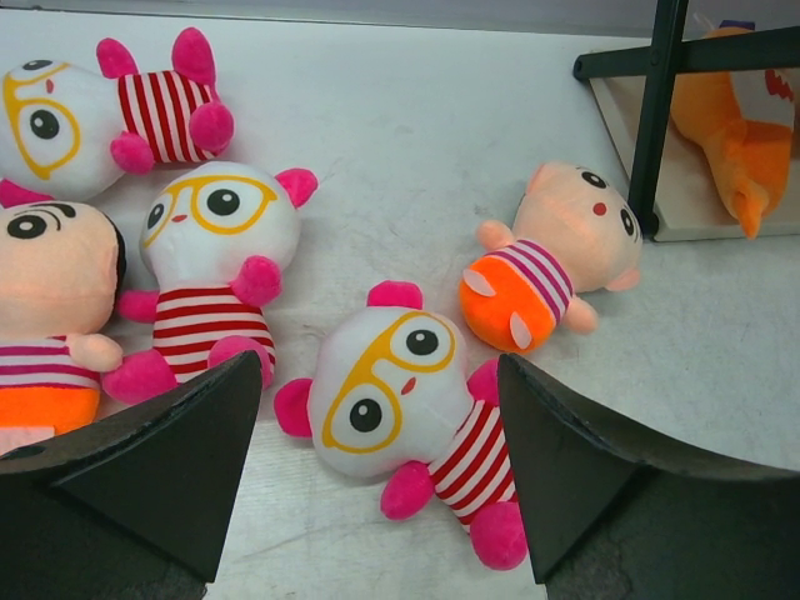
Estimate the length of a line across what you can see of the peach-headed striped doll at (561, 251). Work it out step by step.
Real size ≈ 16.1 cm
Opposite edges: (477, 336), (619, 195)
Apparent size = √((619 − 477)² + (336 − 195)²) = 200 px
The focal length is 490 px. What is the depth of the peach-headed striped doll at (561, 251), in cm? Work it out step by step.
Depth = focal length × real size / apparent size = 490 × 16.1 / 200 = 39.4 cm
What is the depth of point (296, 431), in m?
0.335
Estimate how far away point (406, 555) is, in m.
0.345
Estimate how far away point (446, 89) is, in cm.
53.6
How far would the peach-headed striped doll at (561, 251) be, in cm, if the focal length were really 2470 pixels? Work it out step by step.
Depth = focal length × real size / apparent size = 2470 × 16.1 / 200 = 198.8 cm
